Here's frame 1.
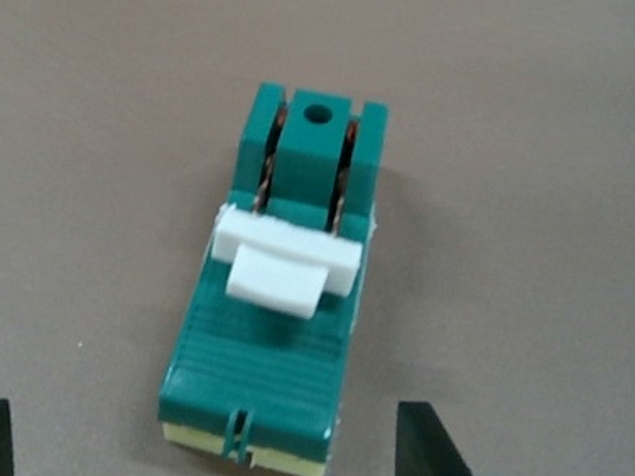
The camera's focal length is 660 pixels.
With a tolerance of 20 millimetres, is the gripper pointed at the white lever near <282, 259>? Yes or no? No
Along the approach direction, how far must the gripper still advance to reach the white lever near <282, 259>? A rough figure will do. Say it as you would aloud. Five millimetres
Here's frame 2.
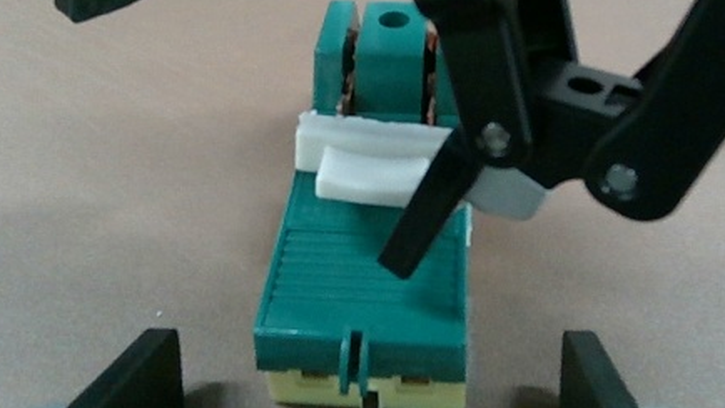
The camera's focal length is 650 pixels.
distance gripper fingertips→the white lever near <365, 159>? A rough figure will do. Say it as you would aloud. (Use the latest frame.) Fifty-eight millimetres
